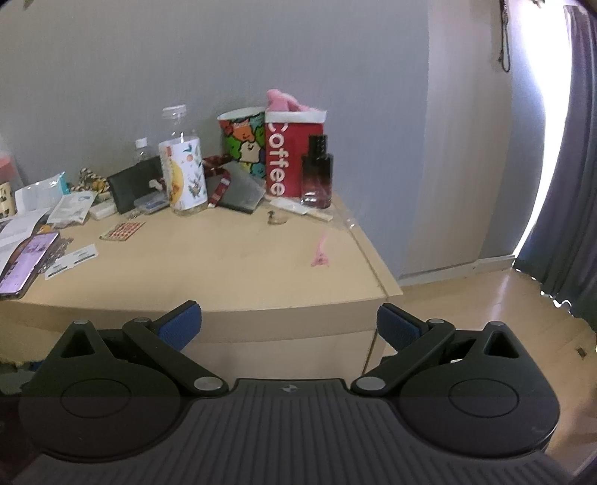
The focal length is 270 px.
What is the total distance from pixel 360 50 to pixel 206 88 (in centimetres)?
31.0

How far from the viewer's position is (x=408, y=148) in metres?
0.558

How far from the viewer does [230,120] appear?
43.6cm

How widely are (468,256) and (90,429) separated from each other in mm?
1282

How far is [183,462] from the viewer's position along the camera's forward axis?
3.3 cm

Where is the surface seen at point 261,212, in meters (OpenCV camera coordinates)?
(-0.046, -0.040, 0.426)

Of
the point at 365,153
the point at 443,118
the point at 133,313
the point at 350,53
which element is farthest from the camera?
the point at 443,118

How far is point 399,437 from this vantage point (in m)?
0.039

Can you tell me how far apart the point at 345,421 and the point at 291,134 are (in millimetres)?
430

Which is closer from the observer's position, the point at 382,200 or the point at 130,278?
the point at 130,278

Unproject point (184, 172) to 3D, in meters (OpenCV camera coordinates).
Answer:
(-0.157, -0.097, 0.383)

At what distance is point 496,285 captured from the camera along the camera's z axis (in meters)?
1.084

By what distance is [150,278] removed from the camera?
0.919 feet

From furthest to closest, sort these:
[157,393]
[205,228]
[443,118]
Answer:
[443,118] → [205,228] → [157,393]

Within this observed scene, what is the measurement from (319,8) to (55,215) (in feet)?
2.092

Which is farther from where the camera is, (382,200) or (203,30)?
(382,200)

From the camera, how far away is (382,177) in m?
0.590

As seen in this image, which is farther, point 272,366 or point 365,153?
point 365,153

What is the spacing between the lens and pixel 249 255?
32.2 cm

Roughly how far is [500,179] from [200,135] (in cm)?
101.8

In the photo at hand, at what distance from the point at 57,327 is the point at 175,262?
18.4 centimetres

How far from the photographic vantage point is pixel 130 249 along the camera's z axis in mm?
333

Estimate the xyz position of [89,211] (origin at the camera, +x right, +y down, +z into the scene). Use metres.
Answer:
(-0.377, -0.051, 0.424)
